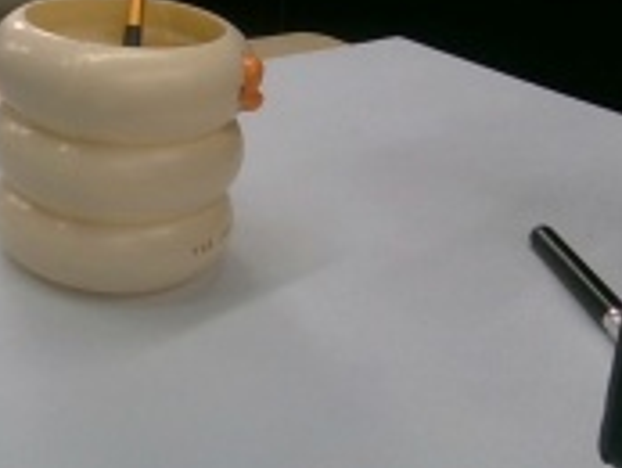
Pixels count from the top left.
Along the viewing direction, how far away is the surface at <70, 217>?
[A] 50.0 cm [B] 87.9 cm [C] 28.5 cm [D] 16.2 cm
C
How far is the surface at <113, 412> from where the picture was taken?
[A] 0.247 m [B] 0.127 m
A
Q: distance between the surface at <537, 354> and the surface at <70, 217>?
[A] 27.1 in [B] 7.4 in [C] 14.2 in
B
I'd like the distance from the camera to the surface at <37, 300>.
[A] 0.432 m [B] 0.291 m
B
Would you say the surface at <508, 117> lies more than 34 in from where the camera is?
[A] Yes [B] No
B
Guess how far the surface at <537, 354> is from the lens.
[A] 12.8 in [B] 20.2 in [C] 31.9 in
A
